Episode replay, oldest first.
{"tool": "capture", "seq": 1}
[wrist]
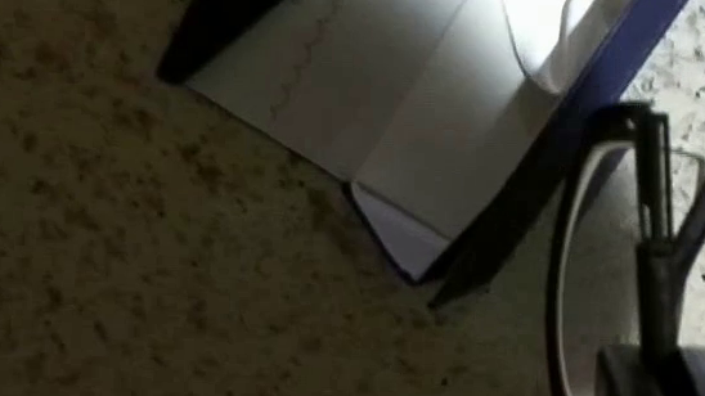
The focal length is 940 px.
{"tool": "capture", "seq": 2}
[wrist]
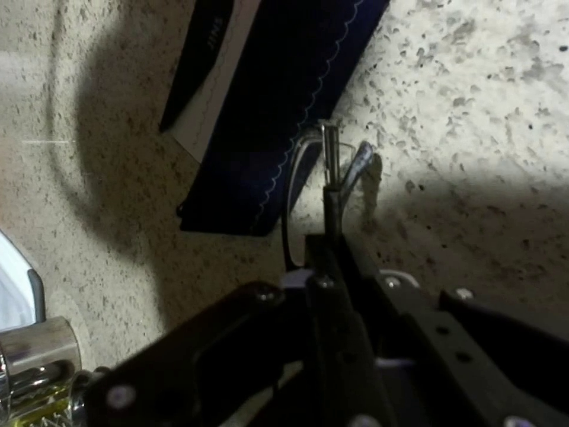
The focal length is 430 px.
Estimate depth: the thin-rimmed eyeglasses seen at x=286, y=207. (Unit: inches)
9.6
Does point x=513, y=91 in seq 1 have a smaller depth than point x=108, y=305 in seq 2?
yep
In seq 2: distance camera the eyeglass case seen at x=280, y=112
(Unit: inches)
8.3
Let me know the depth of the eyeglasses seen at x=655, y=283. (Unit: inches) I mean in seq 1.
6.8
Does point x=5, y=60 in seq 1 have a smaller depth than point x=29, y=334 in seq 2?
yep
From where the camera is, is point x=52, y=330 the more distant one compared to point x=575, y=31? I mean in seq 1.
yep
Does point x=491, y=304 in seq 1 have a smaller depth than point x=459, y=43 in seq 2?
nope
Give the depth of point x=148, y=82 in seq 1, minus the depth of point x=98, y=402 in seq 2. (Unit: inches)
10.1
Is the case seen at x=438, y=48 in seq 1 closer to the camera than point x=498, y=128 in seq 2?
nope
